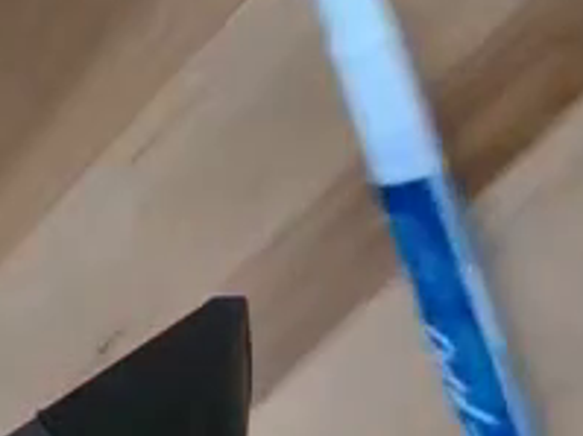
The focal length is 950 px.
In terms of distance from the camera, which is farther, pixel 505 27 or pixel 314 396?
pixel 314 396

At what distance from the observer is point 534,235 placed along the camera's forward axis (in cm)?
14.1

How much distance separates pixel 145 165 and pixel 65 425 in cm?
7.1

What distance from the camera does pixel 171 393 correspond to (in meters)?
0.080

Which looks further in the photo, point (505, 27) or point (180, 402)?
point (505, 27)

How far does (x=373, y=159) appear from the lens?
5.29 inches

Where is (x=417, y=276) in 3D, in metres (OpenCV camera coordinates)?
(0.019, 0.008, 0.137)

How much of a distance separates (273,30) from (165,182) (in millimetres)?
28

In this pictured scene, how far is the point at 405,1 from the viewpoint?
5.18 inches

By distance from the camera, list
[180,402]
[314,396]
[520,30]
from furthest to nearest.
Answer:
[314,396] → [520,30] → [180,402]

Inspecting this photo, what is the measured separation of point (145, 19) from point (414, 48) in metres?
0.038

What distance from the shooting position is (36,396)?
155 millimetres

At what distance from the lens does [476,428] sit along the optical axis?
5.62 inches

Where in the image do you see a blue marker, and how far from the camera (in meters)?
(440,311), 0.138 meters

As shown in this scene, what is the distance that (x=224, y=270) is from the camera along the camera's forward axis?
14.6cm

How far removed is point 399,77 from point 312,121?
0.049 feet

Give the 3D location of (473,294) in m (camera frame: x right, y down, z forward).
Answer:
(0.027, 0.011, 0.139)

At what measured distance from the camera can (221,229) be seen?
0.144m
